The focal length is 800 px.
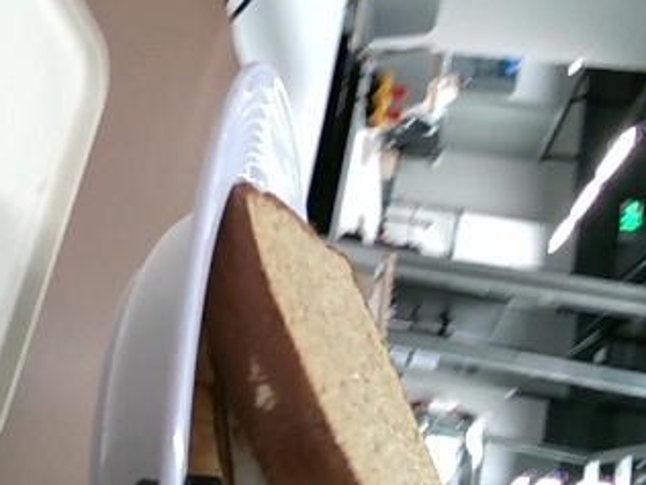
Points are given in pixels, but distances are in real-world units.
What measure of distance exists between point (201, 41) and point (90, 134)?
252mm

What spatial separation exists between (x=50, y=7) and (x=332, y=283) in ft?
0.99

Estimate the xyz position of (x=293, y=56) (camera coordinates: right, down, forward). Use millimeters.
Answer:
(-46, -272, 1165)

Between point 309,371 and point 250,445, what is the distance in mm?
20

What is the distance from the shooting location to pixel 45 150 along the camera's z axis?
1.467ft

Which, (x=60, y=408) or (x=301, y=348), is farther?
(x=60, y=408)

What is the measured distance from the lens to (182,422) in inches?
5.22

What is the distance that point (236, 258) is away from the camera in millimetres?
167

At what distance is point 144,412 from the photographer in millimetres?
163

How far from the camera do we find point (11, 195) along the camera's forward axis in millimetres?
415

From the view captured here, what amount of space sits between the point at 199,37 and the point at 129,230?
20.3cm

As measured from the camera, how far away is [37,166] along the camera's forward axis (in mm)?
439

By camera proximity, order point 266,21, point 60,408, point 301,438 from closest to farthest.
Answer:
point 301,438
point 60,408
point 266,21

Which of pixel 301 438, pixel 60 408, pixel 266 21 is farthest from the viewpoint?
pixel 266 21

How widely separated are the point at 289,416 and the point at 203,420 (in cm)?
2.0

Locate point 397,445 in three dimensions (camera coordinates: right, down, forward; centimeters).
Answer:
(1.7, 4.7, 18.8)

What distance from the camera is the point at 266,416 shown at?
15.9 centimetres

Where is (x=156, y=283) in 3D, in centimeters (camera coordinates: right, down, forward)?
(-4.0, 1.0, 18.5)

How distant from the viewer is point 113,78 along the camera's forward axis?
0.53 metres

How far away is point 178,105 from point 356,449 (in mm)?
553

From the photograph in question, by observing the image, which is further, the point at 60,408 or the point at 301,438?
the point at 60,408

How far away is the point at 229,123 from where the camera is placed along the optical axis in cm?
18.2
